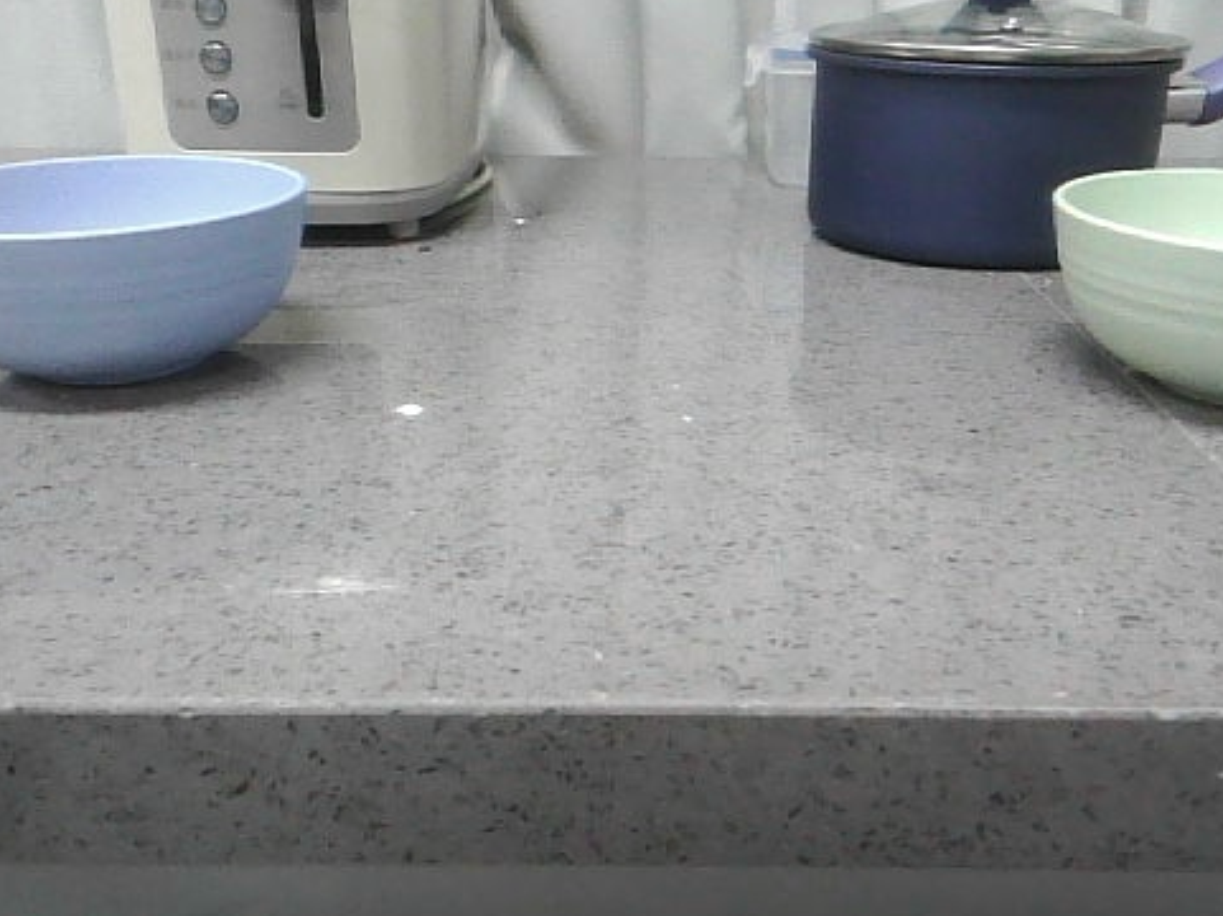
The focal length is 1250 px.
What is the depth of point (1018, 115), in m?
0.520
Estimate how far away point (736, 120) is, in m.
0.830
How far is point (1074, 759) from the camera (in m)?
0.248
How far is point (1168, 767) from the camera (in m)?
0.248
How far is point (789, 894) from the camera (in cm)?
28.6
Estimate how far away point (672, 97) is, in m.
0.811
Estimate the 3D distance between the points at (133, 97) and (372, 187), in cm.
11.1
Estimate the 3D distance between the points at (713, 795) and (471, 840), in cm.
5.1
